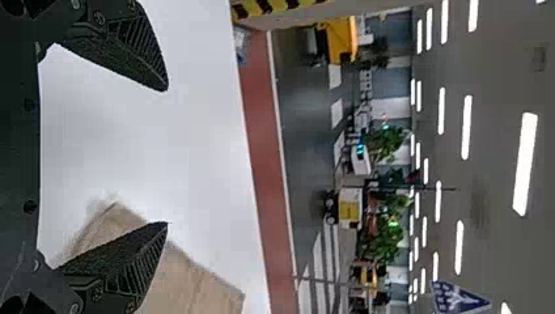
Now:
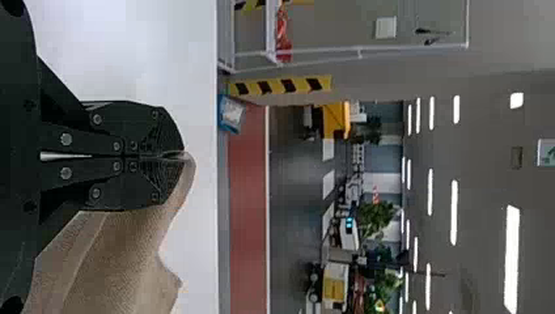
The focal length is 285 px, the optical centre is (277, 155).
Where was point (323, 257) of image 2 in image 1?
[337, 183]
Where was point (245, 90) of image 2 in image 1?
[244, 13]
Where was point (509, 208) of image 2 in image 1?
[526, 115]
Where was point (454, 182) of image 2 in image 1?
[468, 97]
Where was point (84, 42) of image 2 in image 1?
out of view
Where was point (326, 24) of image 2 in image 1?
out of view
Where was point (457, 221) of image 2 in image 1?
[469, 136]
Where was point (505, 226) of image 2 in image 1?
[520, 135]
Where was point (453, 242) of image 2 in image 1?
[464, 157]
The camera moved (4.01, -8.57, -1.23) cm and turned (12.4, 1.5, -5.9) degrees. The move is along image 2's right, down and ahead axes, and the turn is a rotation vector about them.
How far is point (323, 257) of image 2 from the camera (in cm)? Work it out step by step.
Same point in image 1: (337, 183)
Lens distortion: small
With the camera's turn undone = (337, 183) rotated by (-12.4, -1.5, 5.9) degrees = (325, 253)
Parallax in y = 253 - 257 = -4 px, too small to triangulate
Estimated depth ≈ 638.7 cm
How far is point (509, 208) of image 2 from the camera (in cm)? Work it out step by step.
Same point in image 1: (526, 115)
Lens distortion: small
With the camera's turn undone = (526, 115) rotated by (-12.4, -1.5, 5.9) degrees = (513, 202)
Parallax in y = 202 - 208 = -6 px, too small to triangulate
Estimated depth ≈ 330.1 cm
